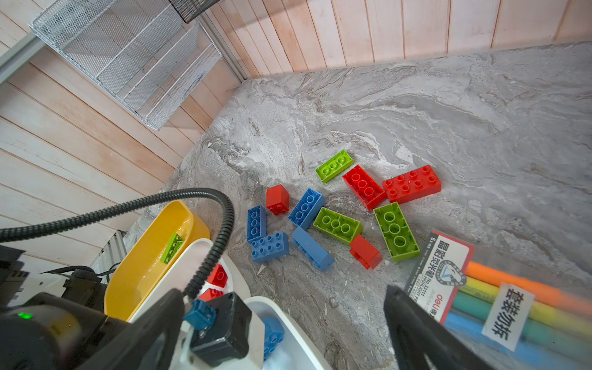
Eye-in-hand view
If the blue brick at <303, 215> tows the green brick at <399, 239> behind it, which way is the pair heading in the image, right or left? Answer in JSON. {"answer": "left"}
Moving from the blue brick at <303, 215> to the green brick at <399, 239>, does the horizontal pixel coordinate increase? Answer in JSON. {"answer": "yes"}
